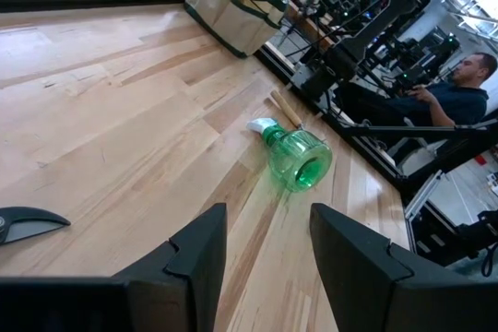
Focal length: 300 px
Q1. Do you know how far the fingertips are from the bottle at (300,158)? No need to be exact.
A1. approximately 32 centimeters

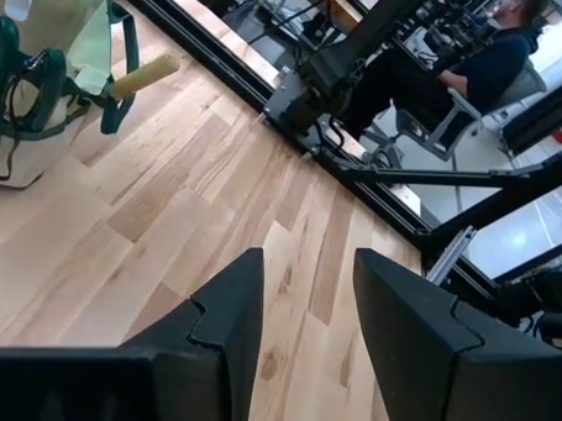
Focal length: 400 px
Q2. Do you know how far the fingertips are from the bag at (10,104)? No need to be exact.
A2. approximately 28 centimeters

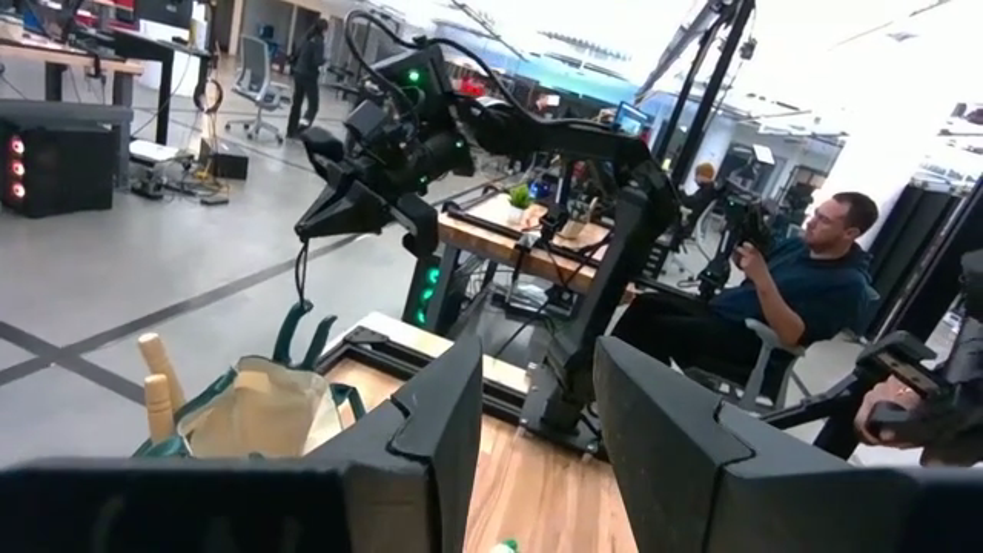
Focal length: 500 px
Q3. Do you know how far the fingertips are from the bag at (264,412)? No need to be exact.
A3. approximately 45 centimeters

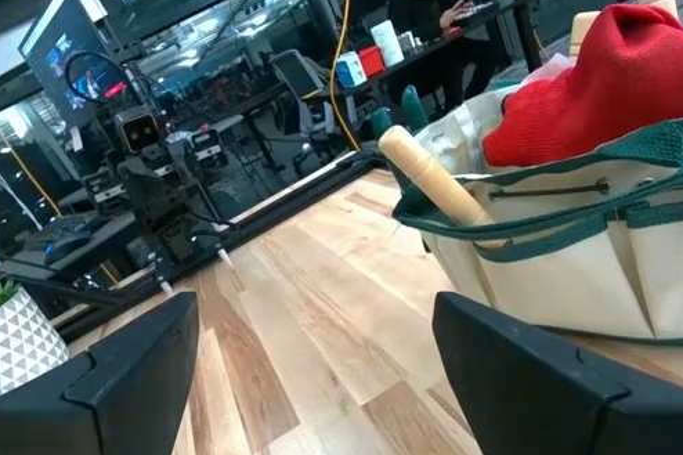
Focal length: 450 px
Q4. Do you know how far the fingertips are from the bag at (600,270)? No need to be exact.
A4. approximately 21 centimeters

